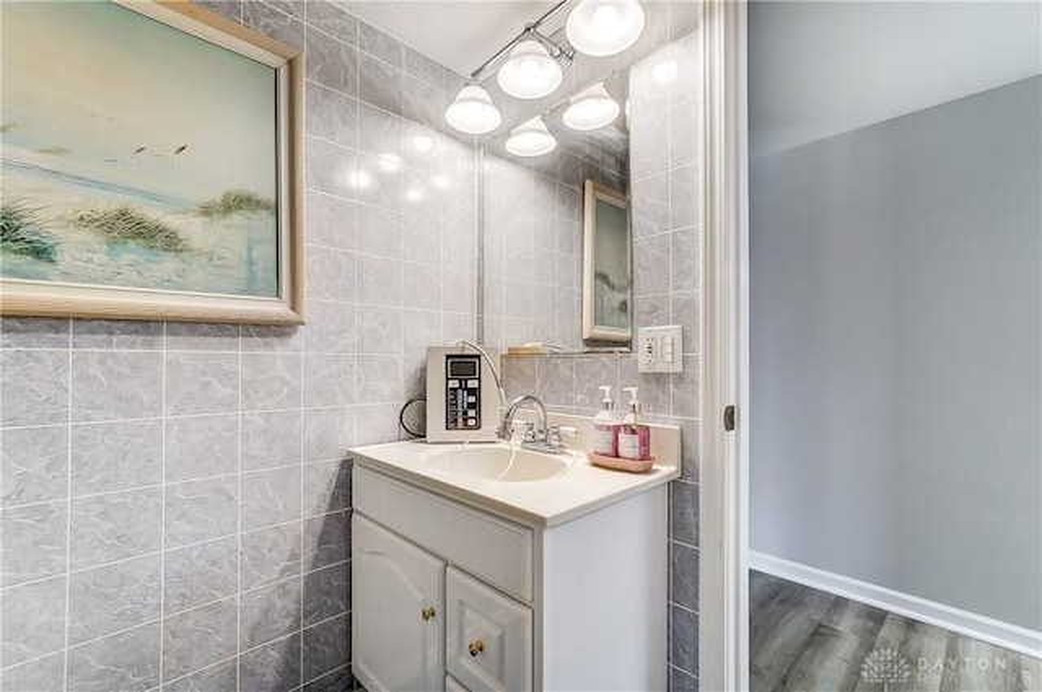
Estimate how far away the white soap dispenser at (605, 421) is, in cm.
111.7
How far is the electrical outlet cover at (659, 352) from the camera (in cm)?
112.7
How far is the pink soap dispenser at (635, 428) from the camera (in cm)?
106.3
